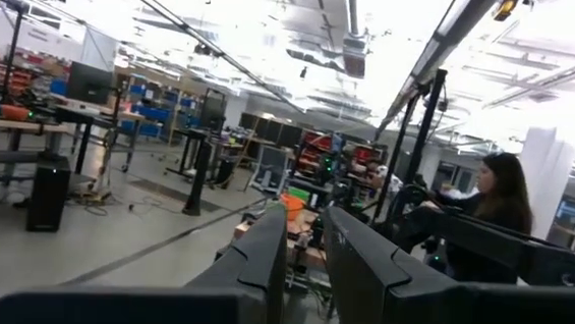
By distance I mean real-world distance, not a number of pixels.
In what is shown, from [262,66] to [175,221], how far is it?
124.74 inches

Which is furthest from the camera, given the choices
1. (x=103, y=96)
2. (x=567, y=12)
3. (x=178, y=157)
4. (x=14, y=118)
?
(x=178, y=157)

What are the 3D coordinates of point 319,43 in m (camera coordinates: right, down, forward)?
(0.503, -1.899, 5.309)

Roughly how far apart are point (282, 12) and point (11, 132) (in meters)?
3.620

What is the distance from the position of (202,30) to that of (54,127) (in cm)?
316.4

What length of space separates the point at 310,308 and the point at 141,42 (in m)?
5.115

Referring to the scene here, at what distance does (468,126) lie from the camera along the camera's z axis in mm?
5311

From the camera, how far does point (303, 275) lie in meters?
2.707

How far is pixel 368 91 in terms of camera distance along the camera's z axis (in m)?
5.702

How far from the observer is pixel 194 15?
5467 mm

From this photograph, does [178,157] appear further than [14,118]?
Yes

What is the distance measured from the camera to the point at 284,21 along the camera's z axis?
194.28 inches

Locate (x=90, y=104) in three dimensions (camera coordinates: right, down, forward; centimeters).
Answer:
(-238.6, -69.5, 389.2)

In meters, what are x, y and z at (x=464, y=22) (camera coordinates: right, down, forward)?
(1.436, -1.126, 2.702)

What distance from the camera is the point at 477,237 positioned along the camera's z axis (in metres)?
0.468

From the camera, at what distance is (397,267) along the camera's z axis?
67 mm

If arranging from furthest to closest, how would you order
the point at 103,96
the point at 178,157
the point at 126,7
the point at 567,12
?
1. the point at 178,157
2. the point at 126,7
3. the point at 103,96
4. the point at 567,12

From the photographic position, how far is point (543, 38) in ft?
12.658

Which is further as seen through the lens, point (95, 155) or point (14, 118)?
point (95, 155)

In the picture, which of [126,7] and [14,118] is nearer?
[14,118]

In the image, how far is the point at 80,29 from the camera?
503.0 centimetres

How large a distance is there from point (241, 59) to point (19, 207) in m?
3.916

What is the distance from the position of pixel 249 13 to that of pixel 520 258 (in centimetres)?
527.5
